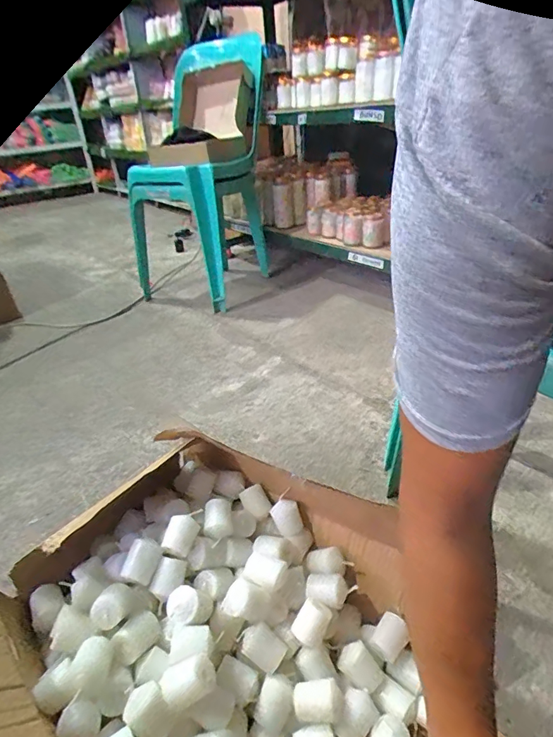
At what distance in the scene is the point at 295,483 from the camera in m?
0.62

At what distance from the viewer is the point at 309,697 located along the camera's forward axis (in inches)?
18.29

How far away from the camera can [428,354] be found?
23.6 cm

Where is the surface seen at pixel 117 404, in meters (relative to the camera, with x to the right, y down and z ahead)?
(-0.417, 0.094, 1.160)

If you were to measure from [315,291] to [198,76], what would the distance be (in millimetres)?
889

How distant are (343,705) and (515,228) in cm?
51.5

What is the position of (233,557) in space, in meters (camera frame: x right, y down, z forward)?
(-0.055, 0.241, 0.565)

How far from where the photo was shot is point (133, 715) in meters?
0.42

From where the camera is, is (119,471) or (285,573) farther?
(119,471)

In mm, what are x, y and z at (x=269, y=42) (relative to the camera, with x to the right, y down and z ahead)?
(-29, -1404, 1906)

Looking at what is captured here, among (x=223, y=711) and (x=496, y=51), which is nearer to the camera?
(x=496, y=51)

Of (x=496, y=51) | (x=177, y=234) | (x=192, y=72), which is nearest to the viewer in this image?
(x=496, y=51)

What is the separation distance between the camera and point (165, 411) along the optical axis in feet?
3.66

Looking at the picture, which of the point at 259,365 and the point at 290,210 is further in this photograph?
the point at 290,210

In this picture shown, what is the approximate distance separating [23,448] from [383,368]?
903 millimetres

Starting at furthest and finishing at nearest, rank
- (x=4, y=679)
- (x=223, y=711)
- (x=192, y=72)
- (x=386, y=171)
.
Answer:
(x=386, y=171) → (x=192, y=72) → (x=223, y=711) → (x=4, y=679)

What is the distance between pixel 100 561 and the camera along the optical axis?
55.6cm

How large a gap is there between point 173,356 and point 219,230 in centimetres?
47.0

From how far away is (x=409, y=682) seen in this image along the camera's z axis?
512 mm

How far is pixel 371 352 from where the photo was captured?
123.9 cm

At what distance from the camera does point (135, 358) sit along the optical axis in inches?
56.04

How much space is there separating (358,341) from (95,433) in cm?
75.2

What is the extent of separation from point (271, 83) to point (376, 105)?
65.8 cm
